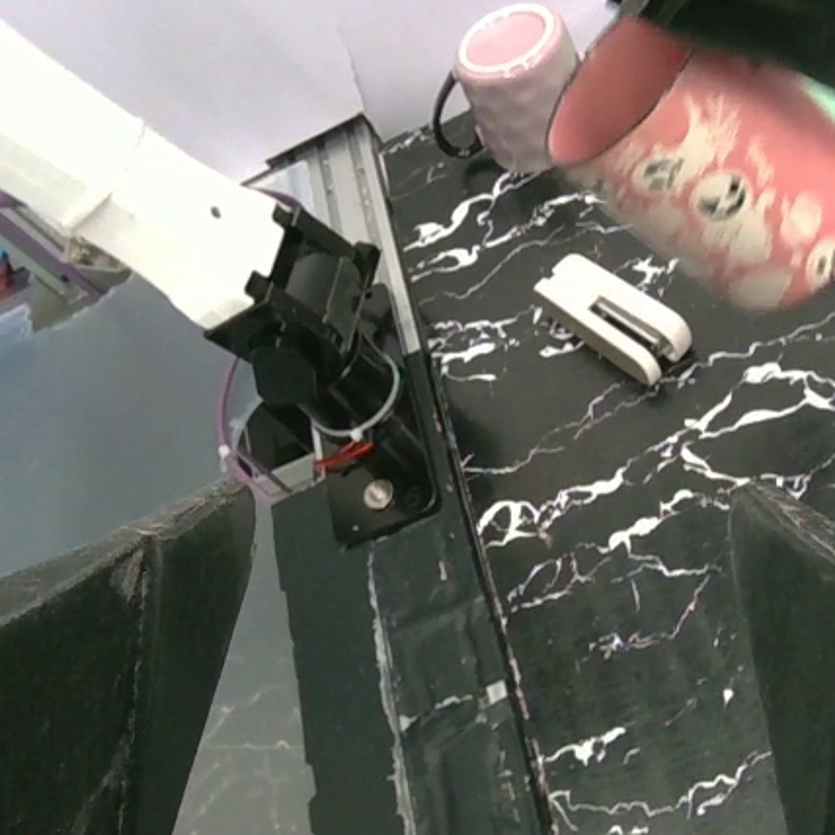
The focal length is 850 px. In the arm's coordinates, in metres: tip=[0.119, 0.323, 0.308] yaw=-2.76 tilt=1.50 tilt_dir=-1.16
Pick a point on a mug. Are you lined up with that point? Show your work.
Mug: pixel (693, 135)
Spot straight below the gripper: (738, 799)
Gap right in the image ~ 0.044 m (measured in the arm's xy plane; from this camera angle, the point appears left of the landing spot)
Gap up in the image ~ 0.171 m
Image right, in the arm's axes = (cos(yaw), sin(yaw)) = (cos(-2.76), sin(-2.76)) = (-0.928, -0.372)
Image up, in the arm's axes = (-sin(yaw), cos(yaw)) = (0.372, -0.928)
Move = gap right * image right + gap up * image up = 0.044 * (-0.928, -0.372) + 0.171 * (0.372, -0.928) = (0.023, -0.175) m
New position = tip + move = (0.119, 0.323) + (0.023, -0.175) = (0.142, 0.148) m
Length of the move = sqrt(0.023**2 + (-0.175)**2) = 0.177 m
Lined up (within 0.02 m)? 0.177 >= 0.02, so no
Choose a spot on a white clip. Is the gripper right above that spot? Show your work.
White clip: pixel (619, 320)
Spot straight below the gripper: (738, 799)
Gap right in the image ~ -0.026 m
Gap up in the image ~ 0.260 m
Image right, in the arm's axes = (cos(yaw), sin(yaw)) = (cos(-2.76), sin(-2.76)) = (-0.928, -0.372)
Image up, in the arm's axes = (-sin(yaw), cos(yaw)) = (0.372, -0.928)
Move = gap right * image right + gap up * image up = -0.026 * (-0.928, -0.372) + 0.260 * (0.372, -0.928) = (0.121, -0.232) m
New position = tip + move = (0.119, 0.323) + (0.121, -0.232) = (0.240, 0.091) m
Length of the move = sqrt(0.121**2 + (-0.232)**2) = 0.262 m
Lined up (within 0.02 m)? 0.262 >= 0.02, so no
